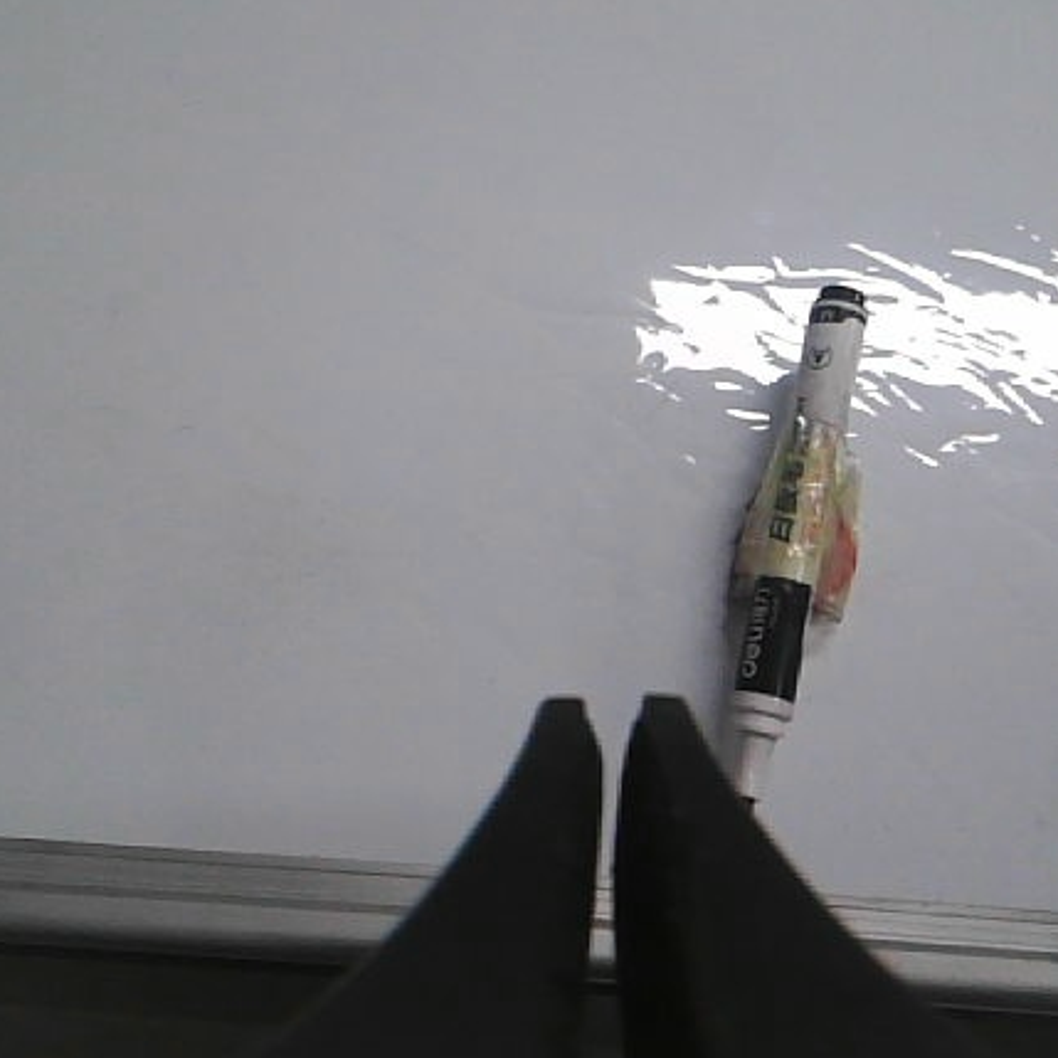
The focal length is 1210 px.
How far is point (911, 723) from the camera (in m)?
0.308
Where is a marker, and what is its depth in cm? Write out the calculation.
Location: (795, 543)
Opposite edges: (739, 534), (859, 558)
Size in pixels = sqrt((859 - 739)^2 + (558 - 534)^2) = 122 px
True size ≈ 3.2 cm
Depth = focal length * true size / size in pixels = 1210 * 3.2 / 122 = 31.7 cm
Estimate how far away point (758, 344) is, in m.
0.345
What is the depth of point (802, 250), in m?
0.358
